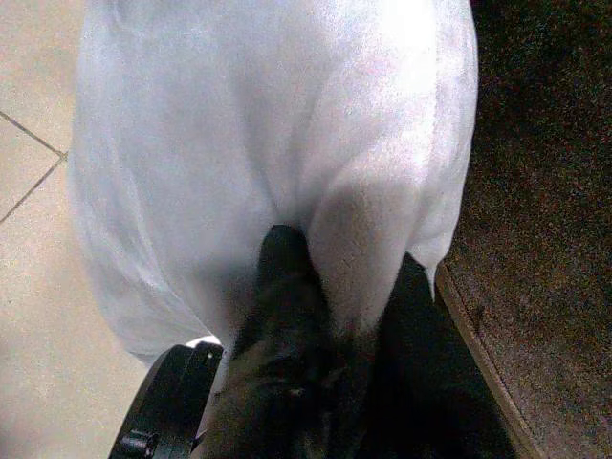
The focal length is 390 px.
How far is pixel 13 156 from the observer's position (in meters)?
0.499

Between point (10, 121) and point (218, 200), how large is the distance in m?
0.569

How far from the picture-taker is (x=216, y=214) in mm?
101

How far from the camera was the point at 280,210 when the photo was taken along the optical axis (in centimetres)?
8.9

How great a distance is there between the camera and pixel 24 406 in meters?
0.423

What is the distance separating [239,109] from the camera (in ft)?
0.297

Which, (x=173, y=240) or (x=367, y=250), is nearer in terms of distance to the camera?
(x=367, y=250)

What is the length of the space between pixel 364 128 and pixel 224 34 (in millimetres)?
44

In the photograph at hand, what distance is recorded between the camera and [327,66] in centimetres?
7.2

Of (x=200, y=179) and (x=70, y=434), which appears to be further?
(x=70, y=434)

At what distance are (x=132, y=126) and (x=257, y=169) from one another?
46 millimetres

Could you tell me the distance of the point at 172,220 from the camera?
110mm

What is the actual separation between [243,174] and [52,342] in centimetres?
46.9

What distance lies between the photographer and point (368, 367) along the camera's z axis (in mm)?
59

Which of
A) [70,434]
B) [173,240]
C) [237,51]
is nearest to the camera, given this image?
[237,51]

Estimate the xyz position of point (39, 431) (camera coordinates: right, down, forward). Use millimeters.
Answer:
(-288, 224, 419)

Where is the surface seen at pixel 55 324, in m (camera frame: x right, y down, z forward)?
(-0.291, 0.116, 0.449)

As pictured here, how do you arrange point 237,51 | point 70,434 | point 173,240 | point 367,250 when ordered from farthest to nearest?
point 70,434 > point 173,240 > point 237,51 > point 367,250

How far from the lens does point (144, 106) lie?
0.350ft

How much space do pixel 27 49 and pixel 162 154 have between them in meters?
0.597

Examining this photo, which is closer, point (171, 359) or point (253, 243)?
point (253, 243)

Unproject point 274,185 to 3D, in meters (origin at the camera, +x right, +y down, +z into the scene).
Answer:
(-0.007, -0.009, 0.089)

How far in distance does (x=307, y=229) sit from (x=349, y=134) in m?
0.019
